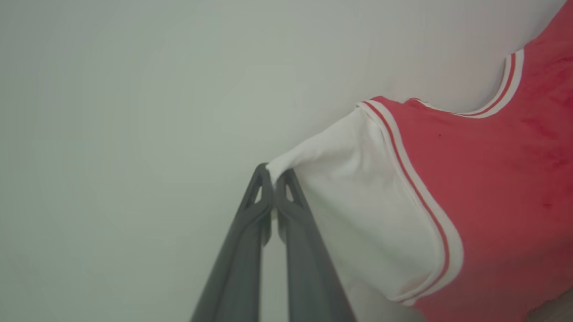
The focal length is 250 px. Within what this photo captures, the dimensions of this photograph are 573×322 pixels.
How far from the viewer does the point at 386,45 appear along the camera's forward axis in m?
0.217

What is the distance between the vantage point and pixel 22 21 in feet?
0.576

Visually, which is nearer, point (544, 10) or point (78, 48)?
point (78, 48)

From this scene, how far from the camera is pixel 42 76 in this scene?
0.192 meters

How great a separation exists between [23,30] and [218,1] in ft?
0.514

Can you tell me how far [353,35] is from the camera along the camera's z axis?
210 millimetres

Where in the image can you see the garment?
[507,189]

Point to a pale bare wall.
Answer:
(115, 79)

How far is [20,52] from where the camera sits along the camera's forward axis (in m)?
0.183

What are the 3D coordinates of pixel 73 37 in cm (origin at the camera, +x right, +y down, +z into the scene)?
(-17.0, -9.8, 18.5)

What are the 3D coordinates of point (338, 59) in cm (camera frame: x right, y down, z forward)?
(4.7, -9.0, 21.5)

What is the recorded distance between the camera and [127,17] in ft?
0.608

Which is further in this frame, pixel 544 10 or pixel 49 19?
pixel 544 10

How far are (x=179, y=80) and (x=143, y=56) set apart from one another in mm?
34

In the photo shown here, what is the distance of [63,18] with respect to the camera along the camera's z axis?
0.180m

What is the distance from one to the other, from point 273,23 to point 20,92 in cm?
22.0

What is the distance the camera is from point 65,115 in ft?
0.645
